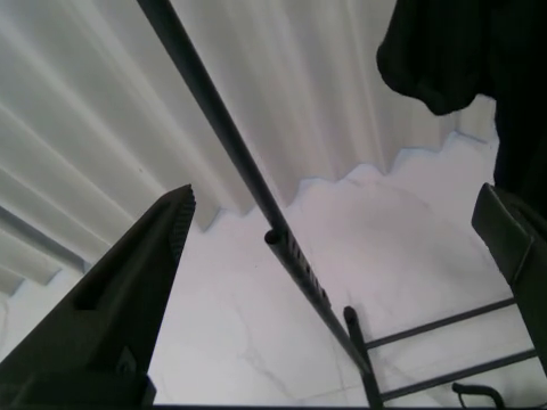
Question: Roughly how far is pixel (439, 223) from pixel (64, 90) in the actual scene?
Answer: Around 45.5 in.

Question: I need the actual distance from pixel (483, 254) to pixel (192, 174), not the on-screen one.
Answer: Somewhere around 38.7 in.

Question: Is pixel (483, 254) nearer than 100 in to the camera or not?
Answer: yes

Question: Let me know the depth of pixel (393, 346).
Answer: The camera is 39.5 in from pixel (393, 346).

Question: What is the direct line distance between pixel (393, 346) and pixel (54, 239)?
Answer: Around 48.0 in, point to point.

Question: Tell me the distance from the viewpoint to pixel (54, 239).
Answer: The camera is 55.2 in from pixel (54, 239).

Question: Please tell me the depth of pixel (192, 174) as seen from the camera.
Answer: Pixel (192, 174) sits about 52.0 in away.

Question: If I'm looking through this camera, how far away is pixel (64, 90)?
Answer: 39.1 in.

